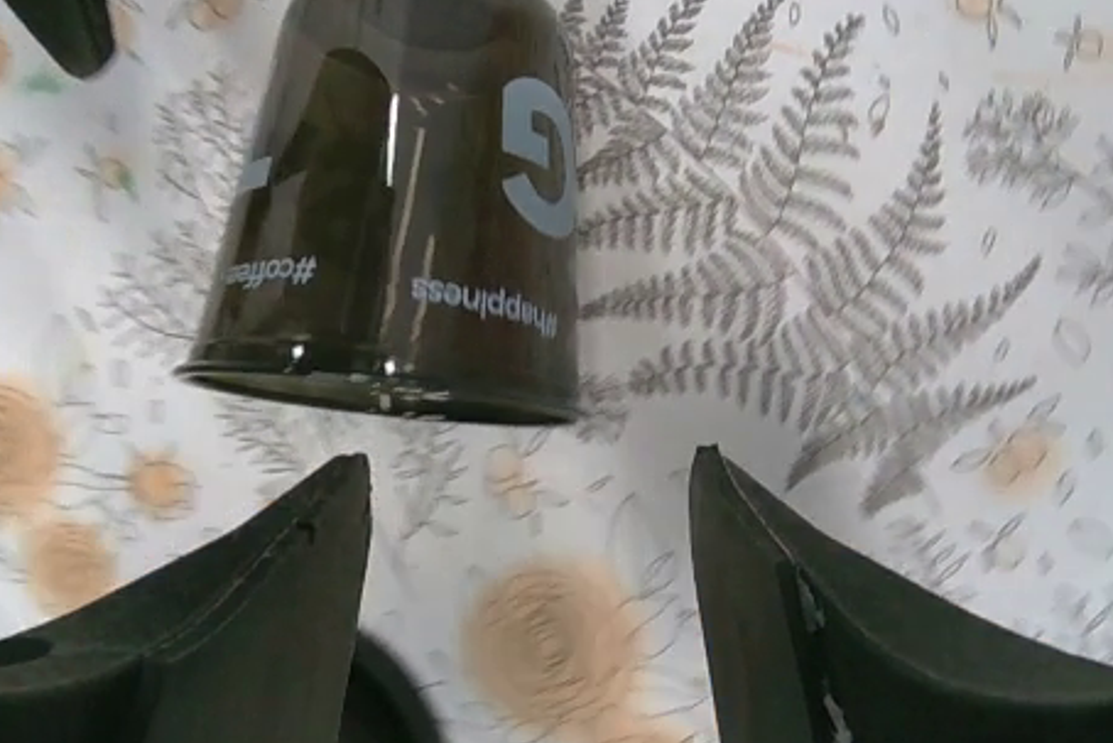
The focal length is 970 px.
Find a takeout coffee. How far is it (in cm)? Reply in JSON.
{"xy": [398, 251], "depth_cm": 16.8}
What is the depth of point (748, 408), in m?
0.236
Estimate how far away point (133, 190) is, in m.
0.273
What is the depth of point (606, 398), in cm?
24.4
